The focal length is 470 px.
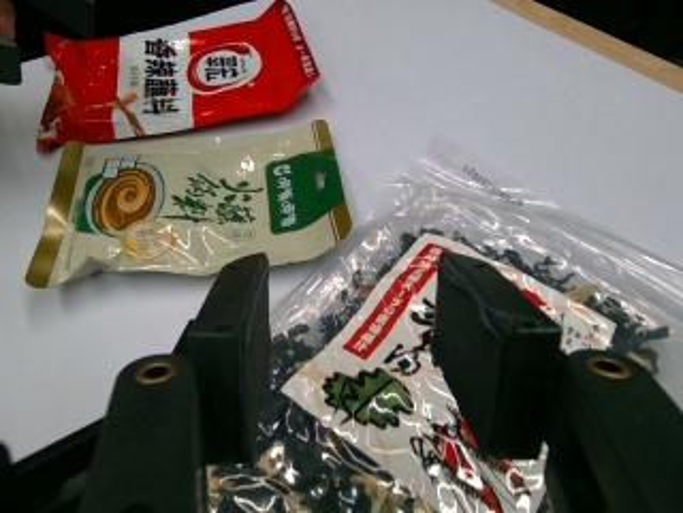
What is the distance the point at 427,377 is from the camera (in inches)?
7.65

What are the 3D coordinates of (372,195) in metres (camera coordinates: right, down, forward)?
(0.019, -0.039, 0.299)

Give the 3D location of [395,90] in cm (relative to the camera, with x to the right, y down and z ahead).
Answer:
(4.3, -13.3, 37.6)

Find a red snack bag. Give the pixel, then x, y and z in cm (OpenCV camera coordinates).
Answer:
(184, 69), at (-13.4, -15.9, 38.6)

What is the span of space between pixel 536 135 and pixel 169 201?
257 millimetres

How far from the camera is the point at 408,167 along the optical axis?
0.316m

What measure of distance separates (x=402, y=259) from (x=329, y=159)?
99mm

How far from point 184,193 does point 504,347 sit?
249 mm

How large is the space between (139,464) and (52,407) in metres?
0.202

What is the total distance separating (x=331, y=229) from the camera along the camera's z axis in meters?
0.254

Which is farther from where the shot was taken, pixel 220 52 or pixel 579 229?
pixel 220 52

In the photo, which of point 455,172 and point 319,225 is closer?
point 319,225

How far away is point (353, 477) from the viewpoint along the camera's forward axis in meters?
0.167

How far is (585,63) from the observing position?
0.401 metres

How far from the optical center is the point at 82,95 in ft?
1.126

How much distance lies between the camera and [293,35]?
0.402m

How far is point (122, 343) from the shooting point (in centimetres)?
23.1

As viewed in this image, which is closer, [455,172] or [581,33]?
[455,172]
